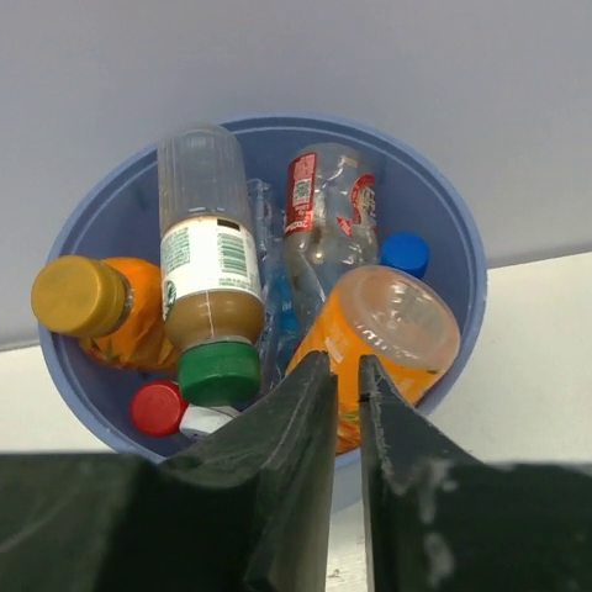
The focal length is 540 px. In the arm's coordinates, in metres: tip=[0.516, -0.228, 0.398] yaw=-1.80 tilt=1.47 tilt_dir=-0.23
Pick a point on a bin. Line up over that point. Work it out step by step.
Bin: at (112, 222)
Where the gripper would land: (341, 559)
Error right in the picture ≈ -0.149 m
Error up in the picture ≈ 0.156 m
Picture right, in the arm's axes = (cos(yaw), sin(yaw)) = (cos(-1.80), sin(-1.80)) = (-0.227, -0.974)
Picture up, in the arm's axes = (-sin(yaw), cos(yaw)) = (0.974, -0.227)
Move = error right · picture right + error up · picture up = -0.149 · (-0.227, -0.974) + 0.156 · (0.974, -0.227) = (0.186, 0.110) m
Goal = tip + move = (0.516, -0.228) + (0.186, 0.110) = (0.702, -0.118) m
Length of the move = √(0.186² + 0.110²) = 0.216 m
Lined up before the move (within 0.02 m)? 0.216 ≥ 0.02, so no
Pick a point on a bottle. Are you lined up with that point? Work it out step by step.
Bottle: at (210, 274)
Where the gripper would land: (341, 559)
Error right in the picture ≈ -0.070 m
Error up in the picture ≈ 0.092 m
Picture right, in the arm's axes = (cos(yaw), sin(yaw)) = (cos(-1.80), sin(-1.80)) = (-0.227, -0.974)
Picture up, in the arm's axes = (-sin(yaw), cos(yaw)) = (0.974, -0.227)
Move = error right · picture right + error up · picture up = -0.070 · (-0.227, -0.974) + 0.092 · (0.974, -0.227) = (0.105, 0.047) m
Goal = tip + move = (0.516, -0.228) + (0.105, 0.047) = (0.621, -0.181) m
Length of the move = √(0.105² + 0.047²) = 0.115 m
Lined up (within 0.02 m)? 0.115 ≥ 0.02, so no
